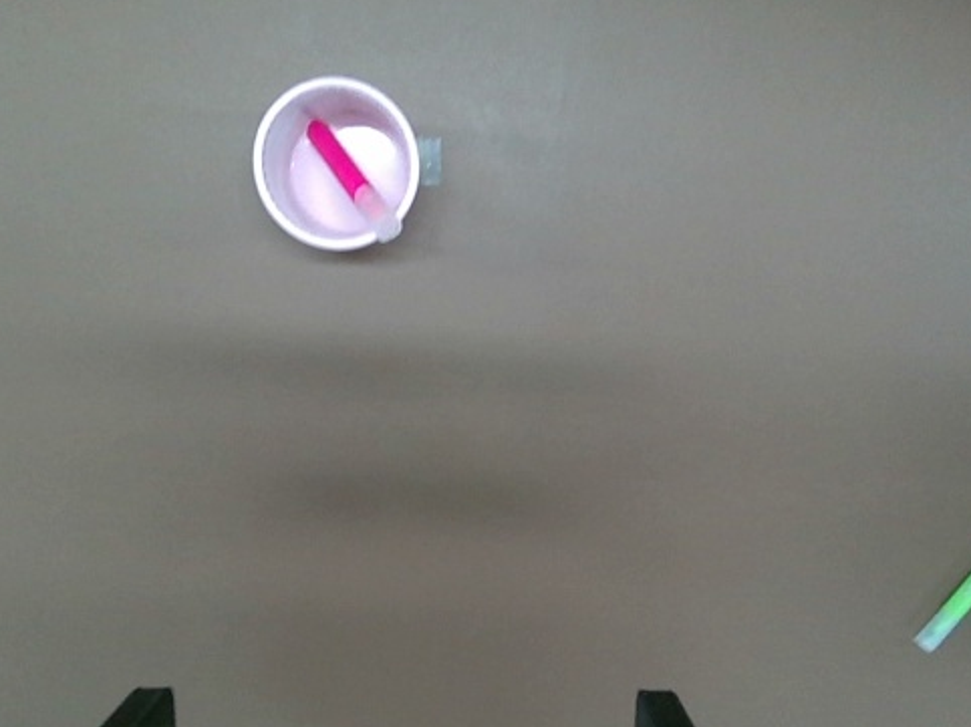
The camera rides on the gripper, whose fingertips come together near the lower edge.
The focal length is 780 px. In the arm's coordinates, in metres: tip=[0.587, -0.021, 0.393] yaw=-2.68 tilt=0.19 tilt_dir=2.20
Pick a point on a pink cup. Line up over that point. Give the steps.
Pink cup: at (281, 194)
Spot straight below the gripper: (423, 348)
Offset right in the image ~ -0.084 m
Offset up in the image ~ 0.108 m
Image right, in the arm's axes = (cos(yaw), sin(yaw)) = (cos(-2.68), sin(-2.68)) = (-0.895, -0.445)
Image up, in the arm's axes = (-sin(yaw), cos(yaw)) = (0.445, -0.895)
Move = offset right * image right + offset up * image up = -0.084 * (-0.895, -0.445) + 0.108 * (0.445, -0.895) = (0.123, -0.059) m
Goal = tip + move = (0.587, -0.021) + (0.123, -0.059) = (0.710, -0.080) m
Distance to move = sqrt(0.123**2 + (-0.059)**2) = 0.136 m
Lined up already (within 0.02 m)? 0.136 >= 0.02, so no
